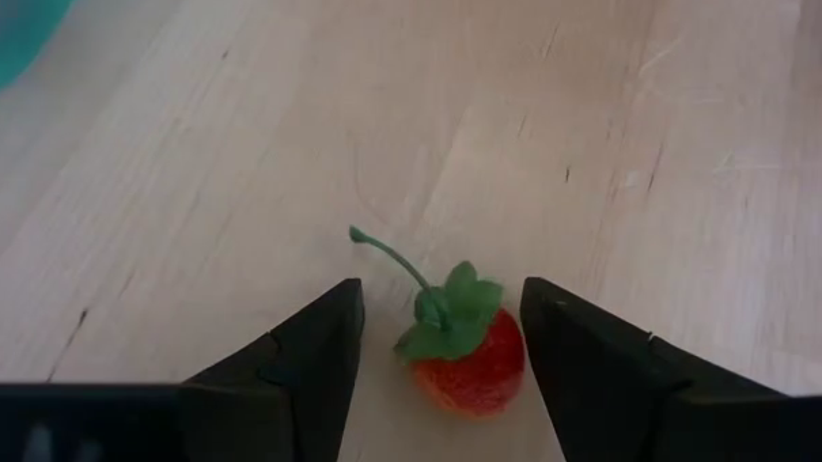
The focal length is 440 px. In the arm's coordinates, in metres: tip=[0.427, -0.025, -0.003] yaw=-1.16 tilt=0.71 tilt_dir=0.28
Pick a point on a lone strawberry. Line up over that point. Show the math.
Lone strawberry: at (466, 359)
Spot straight below the gripper: (431, 299)
Offset right in the image ≈ 0.006 m
Offset up in the image ≈ -0.014 m
Image right, in the arm's axes = (cos(yaw), sin(yaw)) = (cos(-1.16), sin(-1.16)) = (0.399, -0.917)
Image up, in the arm's axes = (-sin(yaw), cos(yaw)) = (0.917, 0.399)
Move = offset right × image right + offset up × image up = 0.006 × (0.399, -0.917) + (-0.014) × (0.917, 0.399) = (-0.010, -0.011) m
Goal = tip + move = (0.427, -0.025) + (-0.010, -0.011) = (0.417, -0.036) m
Distance to move = √((-0.010)² + (-0.011)²) = 0.015 m
Lined up already (within 0.02 m)? 0.015 < 0.02, so yes
